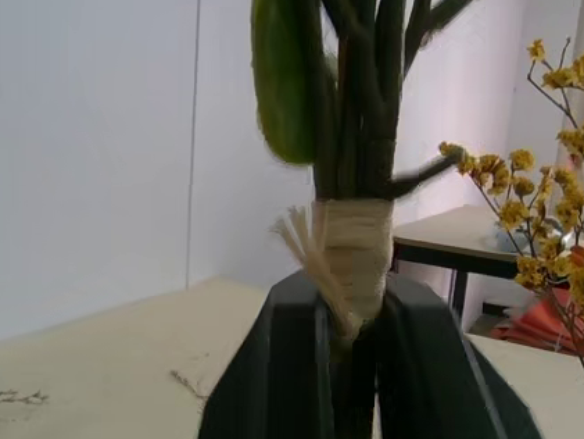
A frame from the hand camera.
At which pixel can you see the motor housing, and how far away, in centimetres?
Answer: I can't find the motor housing in this picture.
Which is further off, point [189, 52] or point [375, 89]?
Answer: The farther one is point [189, 52].
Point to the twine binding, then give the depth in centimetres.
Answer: [354, 243], 8.1 centimetres
